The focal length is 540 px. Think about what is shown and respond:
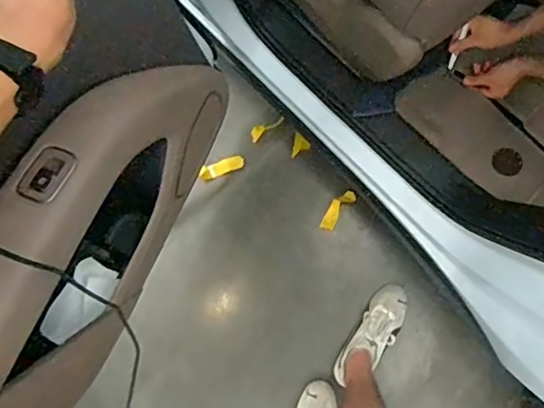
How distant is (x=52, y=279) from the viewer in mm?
660

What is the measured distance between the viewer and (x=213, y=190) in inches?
60.00

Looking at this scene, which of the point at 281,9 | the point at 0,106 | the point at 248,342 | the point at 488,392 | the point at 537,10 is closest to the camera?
the point at 0,106

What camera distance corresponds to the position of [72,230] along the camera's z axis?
0.694 meters

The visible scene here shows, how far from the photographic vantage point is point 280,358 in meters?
1.445

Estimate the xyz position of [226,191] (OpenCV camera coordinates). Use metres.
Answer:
(-0.122, -0.038, 1.525)

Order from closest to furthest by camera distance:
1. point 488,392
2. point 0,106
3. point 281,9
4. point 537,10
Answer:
point 0,106, point 537,10, point 281,9, point 488,392

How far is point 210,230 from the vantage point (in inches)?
60.48

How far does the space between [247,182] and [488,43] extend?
75.5cm

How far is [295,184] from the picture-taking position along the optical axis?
58.71 inches

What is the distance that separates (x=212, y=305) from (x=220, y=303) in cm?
2.0

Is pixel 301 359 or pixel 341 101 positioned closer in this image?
pixel 341 101

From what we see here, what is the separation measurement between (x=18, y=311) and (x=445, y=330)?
103.1cm

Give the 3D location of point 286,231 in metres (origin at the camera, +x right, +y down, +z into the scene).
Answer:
(0.044, 0.074, 1.499)

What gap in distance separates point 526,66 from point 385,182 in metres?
0.374

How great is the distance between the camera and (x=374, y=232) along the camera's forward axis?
55.04 inches

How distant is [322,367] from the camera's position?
1393 millimetres

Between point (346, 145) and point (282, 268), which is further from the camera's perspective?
point (282, 268)

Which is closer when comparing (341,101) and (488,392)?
(341,101)

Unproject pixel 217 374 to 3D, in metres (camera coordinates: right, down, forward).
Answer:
(-0.132, 0.433, 1.480)

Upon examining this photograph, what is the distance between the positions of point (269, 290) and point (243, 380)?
228 mm

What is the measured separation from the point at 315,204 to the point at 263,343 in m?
0.386

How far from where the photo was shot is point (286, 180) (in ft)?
4.907
